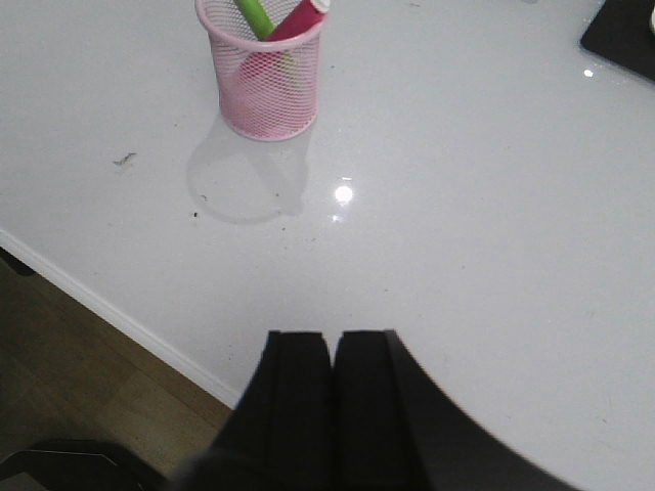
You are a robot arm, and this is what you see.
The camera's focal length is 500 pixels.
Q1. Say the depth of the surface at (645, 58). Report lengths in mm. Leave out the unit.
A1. 477

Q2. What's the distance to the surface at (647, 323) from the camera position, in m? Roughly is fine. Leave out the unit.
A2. 0.35

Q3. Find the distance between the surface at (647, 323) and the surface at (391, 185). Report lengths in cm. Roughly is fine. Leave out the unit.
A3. 20

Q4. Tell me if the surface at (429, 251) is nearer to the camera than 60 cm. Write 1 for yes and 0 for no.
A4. 1

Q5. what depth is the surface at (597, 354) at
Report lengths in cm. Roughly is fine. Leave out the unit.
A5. 34

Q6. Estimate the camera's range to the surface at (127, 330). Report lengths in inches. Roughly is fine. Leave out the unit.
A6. 13

